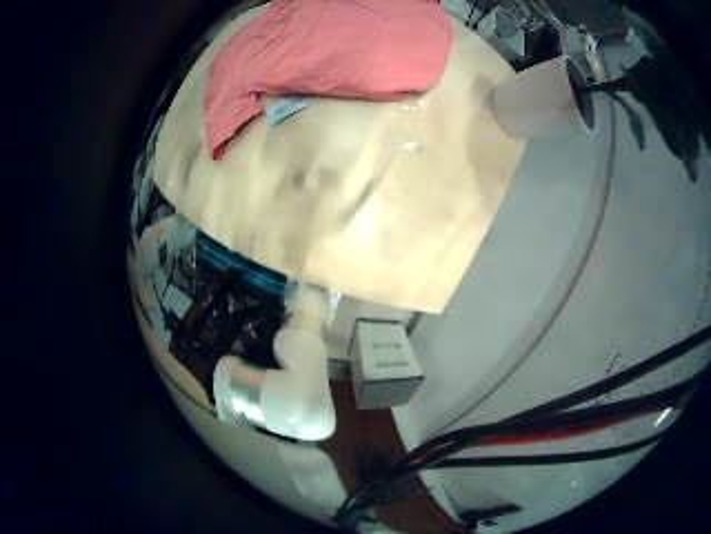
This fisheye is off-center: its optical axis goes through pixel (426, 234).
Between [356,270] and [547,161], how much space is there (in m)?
1.027

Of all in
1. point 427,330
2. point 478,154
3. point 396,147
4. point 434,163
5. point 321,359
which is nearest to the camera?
point 321,359

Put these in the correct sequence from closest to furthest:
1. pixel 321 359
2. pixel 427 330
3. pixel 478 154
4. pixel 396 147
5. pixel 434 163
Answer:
pixel 321 359 → pixel 396 147 → pixel 434 163 → pixel 478 154 → pixel 427 330

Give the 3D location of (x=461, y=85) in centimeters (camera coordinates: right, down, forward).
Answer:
(8.0, -34.6, 29.8)

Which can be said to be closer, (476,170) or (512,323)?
(476,170)

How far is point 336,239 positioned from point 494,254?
2.652 feet

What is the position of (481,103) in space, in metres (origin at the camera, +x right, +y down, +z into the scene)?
(0.134, -0.321, 0.328)

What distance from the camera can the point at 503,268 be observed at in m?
0.813

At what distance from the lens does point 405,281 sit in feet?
1.280

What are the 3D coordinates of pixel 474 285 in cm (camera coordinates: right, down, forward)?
(28.0, 29.5, 92.7)

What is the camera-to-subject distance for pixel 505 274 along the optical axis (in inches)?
31.04

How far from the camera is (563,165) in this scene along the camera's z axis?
659mm

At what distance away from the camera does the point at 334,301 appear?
1.202 ft

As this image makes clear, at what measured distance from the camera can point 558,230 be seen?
630mm

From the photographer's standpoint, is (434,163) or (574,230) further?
(574,230)

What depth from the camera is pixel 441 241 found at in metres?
0.394

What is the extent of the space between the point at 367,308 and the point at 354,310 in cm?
10.2

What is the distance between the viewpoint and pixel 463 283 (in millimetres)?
998

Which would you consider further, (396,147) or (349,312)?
(349,312)

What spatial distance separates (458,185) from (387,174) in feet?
0.533

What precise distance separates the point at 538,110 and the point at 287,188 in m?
0.508

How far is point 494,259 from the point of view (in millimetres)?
875

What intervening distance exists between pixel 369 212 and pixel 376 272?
13.4 cm
